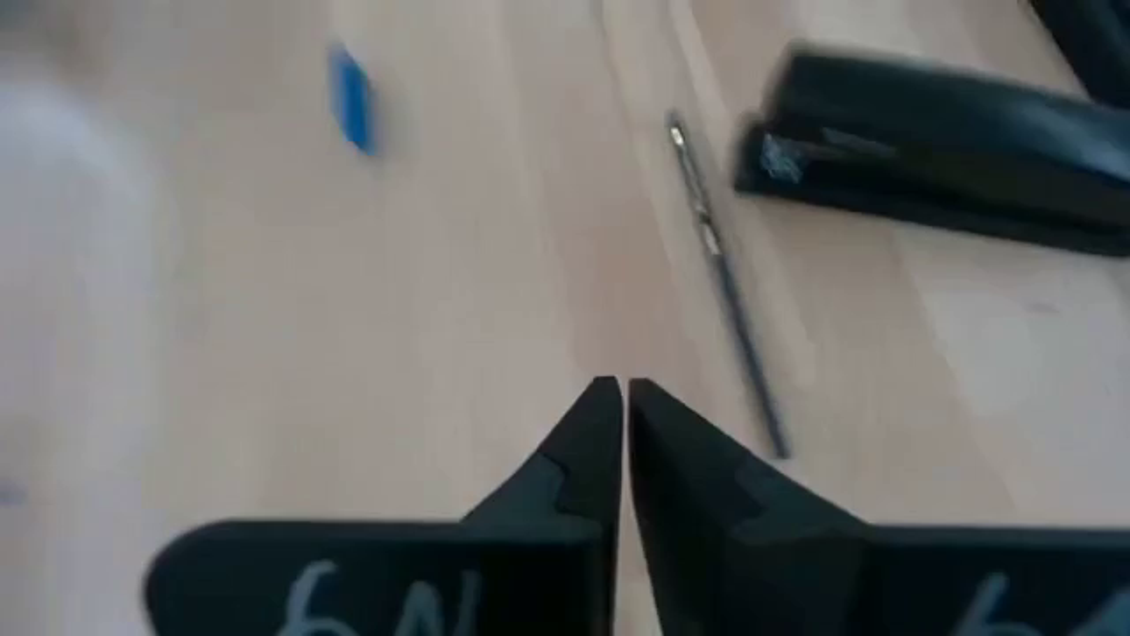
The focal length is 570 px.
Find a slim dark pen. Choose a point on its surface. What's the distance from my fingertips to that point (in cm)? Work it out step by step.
Where the fingertips would meet: pixel (617, 412), depth ≈ 10.9 cm
Slim dark pen: pixel (696, 191), depth ≈ 25.8 cm
Ahead = object depth - fingertip depth = 25.8 - 10.9 = 14.9 cm
Right of the fingertips ≈ 5.0 cm
Down from the fingertips ≈ -7.4 cm
Straight-line distance = √(ahead² + right² + down²) = √(14.9² + 5.0² + (-7.4)²) = 17.4 cm
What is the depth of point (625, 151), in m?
0.269
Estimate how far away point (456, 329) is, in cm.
25.0
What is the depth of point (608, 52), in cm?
29.0
